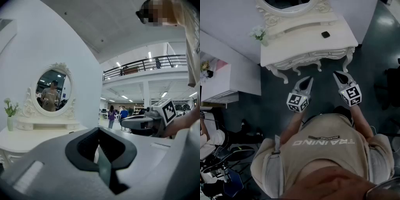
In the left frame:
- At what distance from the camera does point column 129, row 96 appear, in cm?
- Its depth is about 526.6 cm.
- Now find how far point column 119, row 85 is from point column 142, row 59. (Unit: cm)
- 208.6 cm or so.
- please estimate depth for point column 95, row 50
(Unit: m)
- 3.867 m from the camera.
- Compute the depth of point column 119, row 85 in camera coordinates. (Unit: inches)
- Maybe 131.1 in.
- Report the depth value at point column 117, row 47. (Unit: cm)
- Approximately 323.1 cm.
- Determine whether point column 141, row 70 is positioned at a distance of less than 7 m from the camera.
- Yes.
